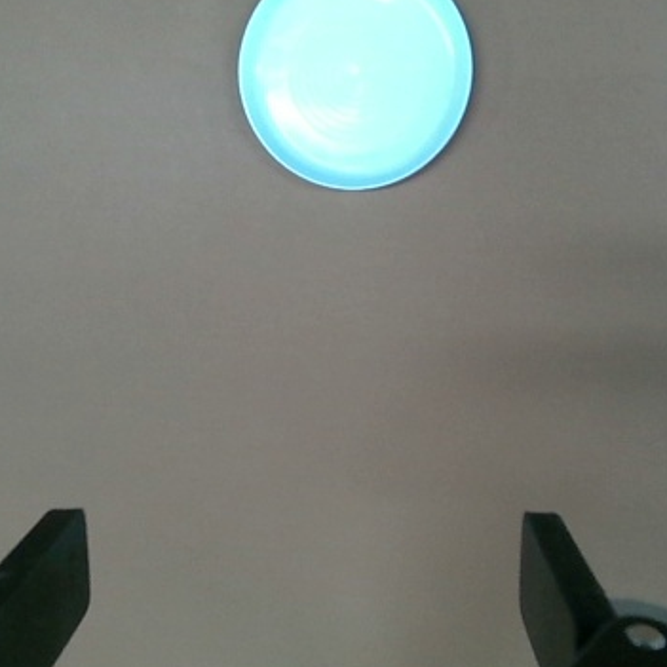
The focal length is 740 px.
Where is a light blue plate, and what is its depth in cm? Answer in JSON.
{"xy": [354, 57], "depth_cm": 59.2}
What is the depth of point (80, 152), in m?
0.633
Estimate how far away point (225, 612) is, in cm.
68.0
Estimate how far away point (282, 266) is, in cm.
62.7
